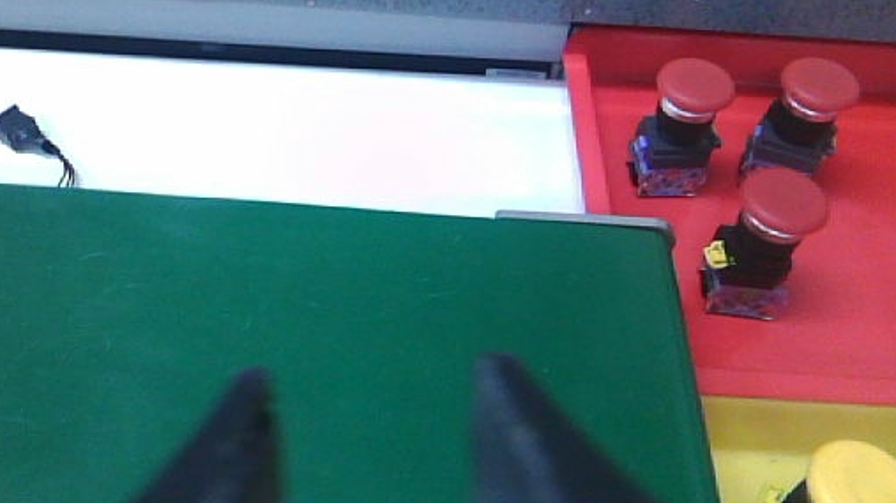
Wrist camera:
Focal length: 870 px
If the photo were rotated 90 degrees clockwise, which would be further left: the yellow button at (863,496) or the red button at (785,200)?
the yellow button
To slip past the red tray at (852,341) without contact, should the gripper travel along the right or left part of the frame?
left
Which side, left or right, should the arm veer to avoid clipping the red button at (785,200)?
left
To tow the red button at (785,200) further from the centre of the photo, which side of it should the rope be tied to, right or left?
right
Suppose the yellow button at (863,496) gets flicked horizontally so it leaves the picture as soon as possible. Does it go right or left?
right
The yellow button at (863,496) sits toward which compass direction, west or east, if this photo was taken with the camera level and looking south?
west
